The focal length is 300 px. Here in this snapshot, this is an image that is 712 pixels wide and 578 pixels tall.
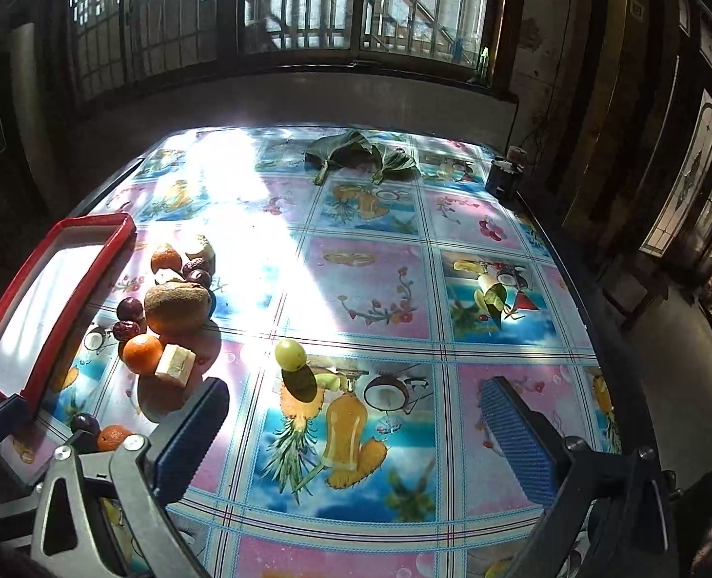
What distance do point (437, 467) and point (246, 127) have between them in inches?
27.80

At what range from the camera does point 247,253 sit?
0.31 metres

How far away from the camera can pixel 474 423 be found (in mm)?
199

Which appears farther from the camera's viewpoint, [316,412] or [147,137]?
[147,137]

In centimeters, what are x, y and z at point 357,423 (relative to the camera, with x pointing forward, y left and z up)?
(19.8, -0.1, -9.6)

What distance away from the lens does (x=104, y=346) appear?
0.21m

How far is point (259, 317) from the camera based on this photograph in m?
0.26

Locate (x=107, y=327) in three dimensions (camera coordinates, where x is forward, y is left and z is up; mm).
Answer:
(230, 258, -38)

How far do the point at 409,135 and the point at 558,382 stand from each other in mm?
540

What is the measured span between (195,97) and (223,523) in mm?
1602

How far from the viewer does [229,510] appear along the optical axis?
0.468 ft

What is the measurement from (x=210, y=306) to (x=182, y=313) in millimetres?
30

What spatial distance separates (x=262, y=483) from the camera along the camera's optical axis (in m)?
0.16

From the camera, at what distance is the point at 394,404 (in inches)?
8.27

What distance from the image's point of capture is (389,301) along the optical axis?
280mm

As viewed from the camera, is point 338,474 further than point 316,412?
No

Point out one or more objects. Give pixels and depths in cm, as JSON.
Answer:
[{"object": "lone green grape", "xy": [291, 354], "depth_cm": 21.5}]

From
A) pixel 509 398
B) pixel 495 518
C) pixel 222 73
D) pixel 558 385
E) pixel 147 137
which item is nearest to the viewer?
pixel 509 398
